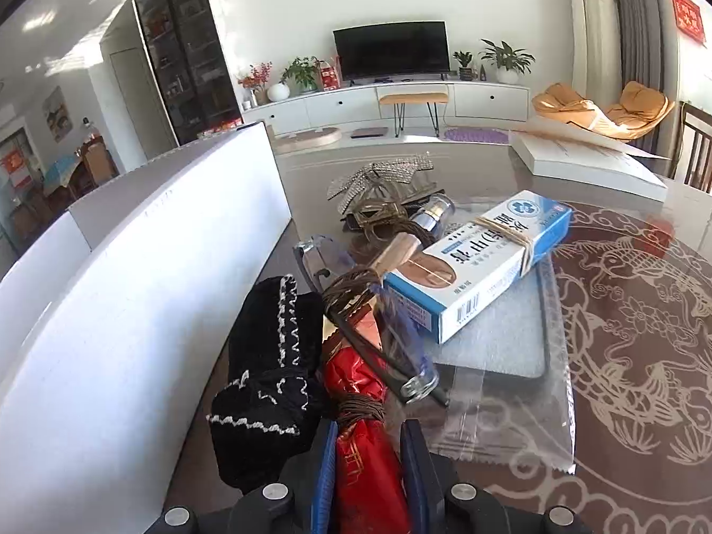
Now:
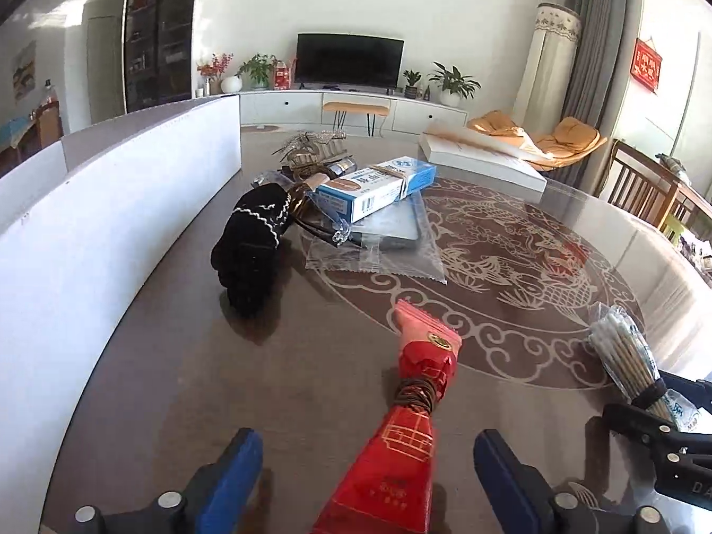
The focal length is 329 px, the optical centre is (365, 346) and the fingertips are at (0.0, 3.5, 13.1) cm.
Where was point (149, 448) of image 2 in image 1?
out of view
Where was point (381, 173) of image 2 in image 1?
[491, 235]
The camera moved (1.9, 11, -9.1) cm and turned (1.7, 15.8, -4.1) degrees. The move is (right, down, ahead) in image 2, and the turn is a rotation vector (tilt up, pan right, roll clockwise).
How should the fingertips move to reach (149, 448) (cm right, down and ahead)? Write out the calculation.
In image 1: out of view, so can't triangulate
Depth ≈ 13.2 cm
Right of the camera ≈ -10.7 cm
Down from the camera ≈ 5.1 cm
Offset = (right, down, depth) - fingertips = (-10.7, 5.1, 13.2) - (0.0, 3.5, 13.1) = (-10.7, 1.6, 0.1) cm
Between the fingers? no
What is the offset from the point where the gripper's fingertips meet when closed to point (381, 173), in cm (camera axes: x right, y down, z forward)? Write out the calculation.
In image 1: (491, 235)
Lens distortion: too large to triangulate
Depth ≈ 28.7 cm
Right of the camera ≈ 1.6 cm
Down from the camera ≈ -16.7 cm
Offset = (right, down, depth) - fingertips = (1.6, -16.7, 28.7) - (0.0, 3.5, 13.1) = (1.6, -20.2, 15.6) cm
Between the fingers? no
